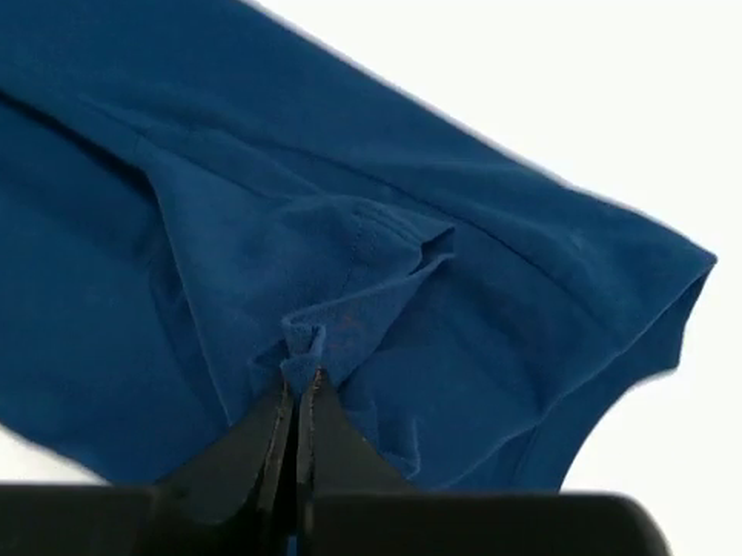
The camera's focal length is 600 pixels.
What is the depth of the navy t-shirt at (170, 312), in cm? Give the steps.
Real size ~ 21.8 cm
Endpoints: (88, 466), (314, 45)
Size in pixels = sqrt((314 - 88)**2 + (466 - 45)**2) = 478 px
Depth = focal length * real size / size in pixels = 600 * 21.8 / 478 = 27.4 cm
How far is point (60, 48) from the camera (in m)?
0.27
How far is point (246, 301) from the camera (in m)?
0.23
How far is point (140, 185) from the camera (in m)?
0.27
